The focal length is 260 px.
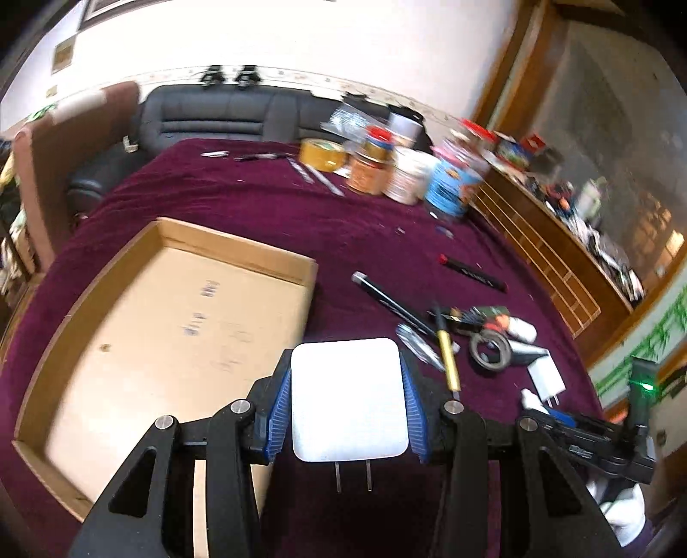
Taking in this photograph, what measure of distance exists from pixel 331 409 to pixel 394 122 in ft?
2.020

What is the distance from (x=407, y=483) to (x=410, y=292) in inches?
9.07

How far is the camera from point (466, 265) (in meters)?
0.403

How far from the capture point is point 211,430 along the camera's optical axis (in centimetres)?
6.0

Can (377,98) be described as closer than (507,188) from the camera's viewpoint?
No

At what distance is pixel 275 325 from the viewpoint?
0.787ft

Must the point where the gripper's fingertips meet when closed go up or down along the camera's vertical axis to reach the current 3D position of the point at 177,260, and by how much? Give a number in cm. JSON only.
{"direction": "up", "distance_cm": 6.9}

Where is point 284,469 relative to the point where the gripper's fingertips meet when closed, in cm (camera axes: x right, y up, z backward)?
(-4.4, -9.6, -2.7)

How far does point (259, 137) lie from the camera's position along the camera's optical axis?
46.81 inches

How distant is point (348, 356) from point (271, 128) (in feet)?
4.740

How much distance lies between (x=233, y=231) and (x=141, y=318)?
170 millimetres

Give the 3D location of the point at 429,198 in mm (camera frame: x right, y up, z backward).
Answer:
(179, 196, -520)

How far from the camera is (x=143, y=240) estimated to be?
0.739ft

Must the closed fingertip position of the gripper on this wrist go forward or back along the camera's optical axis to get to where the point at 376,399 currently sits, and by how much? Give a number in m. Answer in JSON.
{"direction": "back", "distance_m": 0.042}

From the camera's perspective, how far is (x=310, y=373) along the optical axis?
95 mm

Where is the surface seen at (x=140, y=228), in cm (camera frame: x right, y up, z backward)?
(-27.8, 8.5, -27.3)

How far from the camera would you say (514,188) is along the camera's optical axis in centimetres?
103.0

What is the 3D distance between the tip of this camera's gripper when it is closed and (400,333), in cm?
16.1

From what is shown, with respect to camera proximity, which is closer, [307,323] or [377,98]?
[307,323]

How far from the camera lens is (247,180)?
42.9cm

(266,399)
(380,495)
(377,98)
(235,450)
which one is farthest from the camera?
(377,98)

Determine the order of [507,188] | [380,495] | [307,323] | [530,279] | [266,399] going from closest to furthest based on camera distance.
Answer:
1. [266,399]
2. [380,495]
3. [307,323]
4. [530,279]
5. [507,188]

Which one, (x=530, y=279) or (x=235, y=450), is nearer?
(x=235, y=450)

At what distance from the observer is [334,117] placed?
118.8 centimetres

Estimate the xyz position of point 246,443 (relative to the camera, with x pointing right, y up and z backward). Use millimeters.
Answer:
(-28, -43, -61)

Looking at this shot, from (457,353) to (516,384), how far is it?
0.336 feet

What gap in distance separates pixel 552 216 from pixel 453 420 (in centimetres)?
117.8
